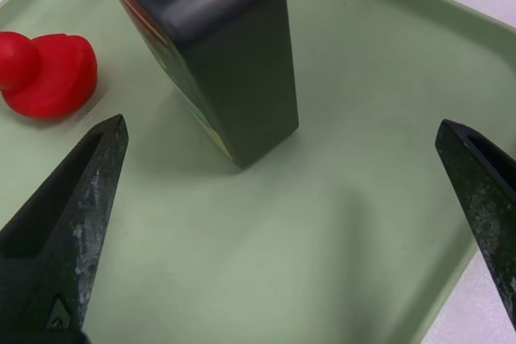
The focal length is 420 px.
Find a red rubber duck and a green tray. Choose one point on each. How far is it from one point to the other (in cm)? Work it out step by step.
Red rubber duck: pixel (40, 68), depth ≈ 19.6 cm
Green tray: pixel (290, 261), depth ≈ 16.9 cm
Difference in the image plane ≈ 14.2 cm
Depth difference = 19.6 - 16.9 = 2.7 cm
Distance = sqrt(difference in the image plane^2 + depth difference^2) = sqrt(14.2^2 + 2.7^2) = 14.5 cm
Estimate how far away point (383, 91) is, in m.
0.19
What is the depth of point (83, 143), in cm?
10.5
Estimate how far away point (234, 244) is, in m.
0.17
